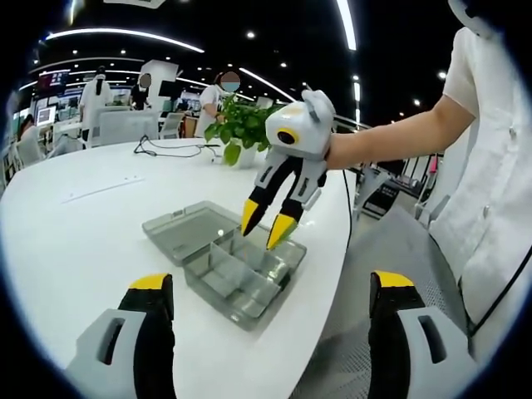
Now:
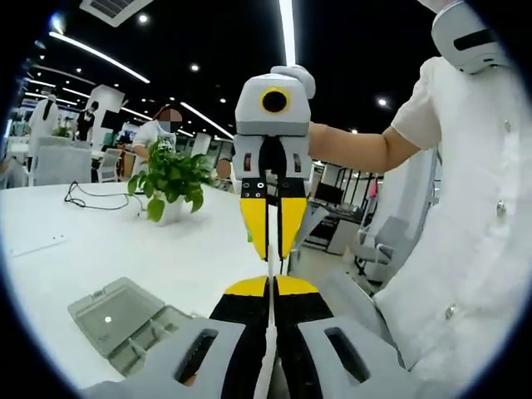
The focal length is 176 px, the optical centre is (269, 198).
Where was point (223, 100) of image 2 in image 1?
[283, 65]
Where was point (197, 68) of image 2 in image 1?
[253, 35]
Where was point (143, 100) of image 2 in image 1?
[199, 68]
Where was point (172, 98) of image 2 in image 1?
[230, 65]
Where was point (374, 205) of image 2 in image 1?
[433, 181]
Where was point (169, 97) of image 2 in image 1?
[227, 64]
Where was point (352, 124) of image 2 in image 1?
[415, 95]
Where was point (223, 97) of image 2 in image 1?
[283, 62]
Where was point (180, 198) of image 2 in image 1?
[256, 145]
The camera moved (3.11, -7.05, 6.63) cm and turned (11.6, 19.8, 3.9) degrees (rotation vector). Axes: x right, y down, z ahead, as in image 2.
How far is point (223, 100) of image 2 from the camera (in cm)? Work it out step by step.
Match in image 1: (283, 65)
Lens distortion: too large to triangulate
Depth by eye ≈ 410.6 cm
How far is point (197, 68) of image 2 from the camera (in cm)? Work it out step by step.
Match in image 1: (253, 35)
Lens distortion: too large to triangulate
Depth by eye ≈ 275.9 cm
